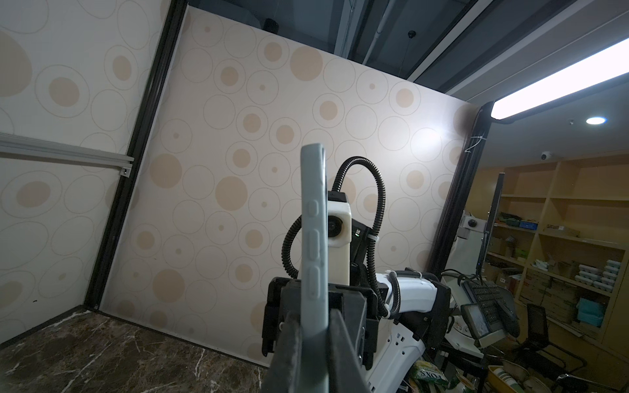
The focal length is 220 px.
Query: Am I right that the spot at pixel (321,358) is closer to the camera than the spot at pixel (219,298), or not? Return a boolean.
Result: true
Query: Measure the straight-line distance from the spot at pixel (158,169) to the spot at pixel (294,297). Tell me briefly.
Result: Approximately 74.7 cm.
Query: Between the spot at pixel (105,236) and the spot at pixel (438,148), how far is it? Tell me briefly.
Result: 110.8 cm
Query: the depth at the spot at pixel (294,297)? Answer in a sentence.
Result: The camera is 17.6 cm from the spot at pixel (294,297).
Query: How far is the spot at pixel (219,298) to the spot at pixel (107,14)? Tell me briefly.
Result: ~77.4 cm
Query: How far is the spot at pixel (438,148) from me, looking through this camera? Answer in a sentence.
Result: The spot at pixel (438,148) sits about 73.5 cm away.
